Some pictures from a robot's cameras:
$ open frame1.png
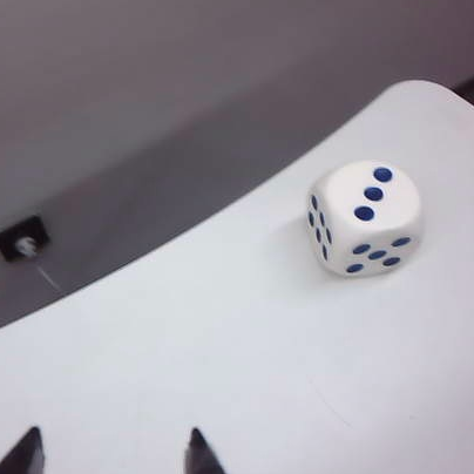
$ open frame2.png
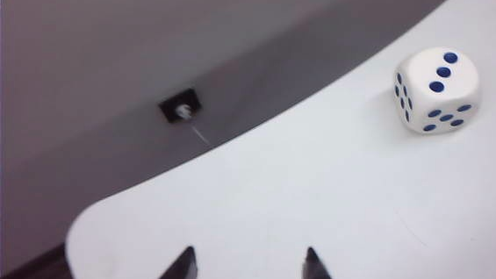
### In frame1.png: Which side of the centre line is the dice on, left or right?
right

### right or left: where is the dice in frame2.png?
right

